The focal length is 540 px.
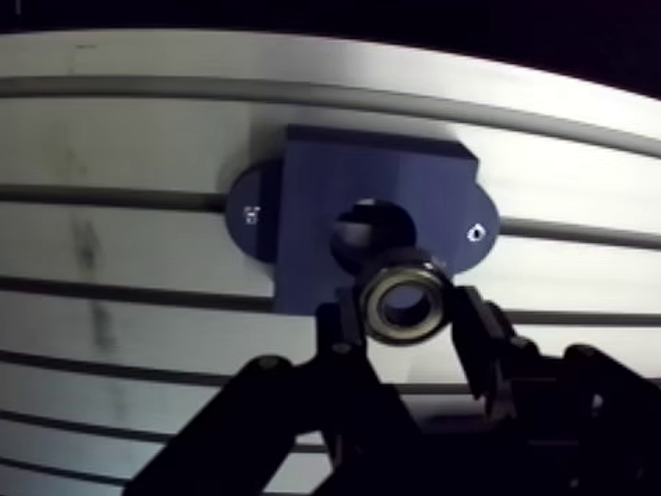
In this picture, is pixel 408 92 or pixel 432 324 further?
pixel 408 92

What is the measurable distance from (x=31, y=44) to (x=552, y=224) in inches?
9.97

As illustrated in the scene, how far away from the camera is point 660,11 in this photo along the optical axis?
0.20 metres

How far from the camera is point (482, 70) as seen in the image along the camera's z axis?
208 millimetres

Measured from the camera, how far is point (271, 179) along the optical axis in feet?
0.70

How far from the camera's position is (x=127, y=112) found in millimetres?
206

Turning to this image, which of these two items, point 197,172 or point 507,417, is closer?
point 507,417

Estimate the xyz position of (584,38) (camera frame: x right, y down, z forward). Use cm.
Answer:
(11.4, -9.3, 20.7)

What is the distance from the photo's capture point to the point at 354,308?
6.28 inches

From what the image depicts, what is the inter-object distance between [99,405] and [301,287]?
15.1 centimetres

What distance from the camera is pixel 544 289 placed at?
260 mm

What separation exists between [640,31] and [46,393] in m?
0.37

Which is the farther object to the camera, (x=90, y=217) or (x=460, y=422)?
(x=460, y=422)

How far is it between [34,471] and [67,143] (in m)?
0.24

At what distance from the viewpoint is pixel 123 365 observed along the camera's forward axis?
0.26m

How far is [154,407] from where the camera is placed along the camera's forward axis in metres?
0.28

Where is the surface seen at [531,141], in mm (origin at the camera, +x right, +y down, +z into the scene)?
(89, -47, 224)

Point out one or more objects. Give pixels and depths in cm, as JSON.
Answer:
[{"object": "housing", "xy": [324, 183], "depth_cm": 20.1}, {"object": "bearing", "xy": [404, 302], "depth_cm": 18.3}]
